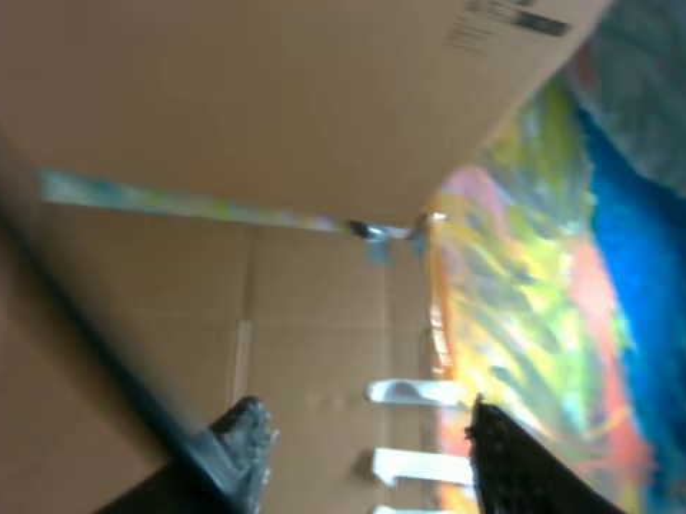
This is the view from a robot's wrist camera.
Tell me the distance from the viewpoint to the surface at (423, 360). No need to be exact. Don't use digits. thirty-nine inches
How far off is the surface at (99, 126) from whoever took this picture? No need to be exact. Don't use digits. twenty-nine inches
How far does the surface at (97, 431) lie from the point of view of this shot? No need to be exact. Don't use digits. thirty-four inches
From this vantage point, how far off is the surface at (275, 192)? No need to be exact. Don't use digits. thirty-six inches
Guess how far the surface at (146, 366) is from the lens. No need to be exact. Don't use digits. thirty-six inches
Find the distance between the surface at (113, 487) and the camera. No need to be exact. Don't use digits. thirty-three inches
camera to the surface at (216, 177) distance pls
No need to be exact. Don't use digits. thirty-four inches
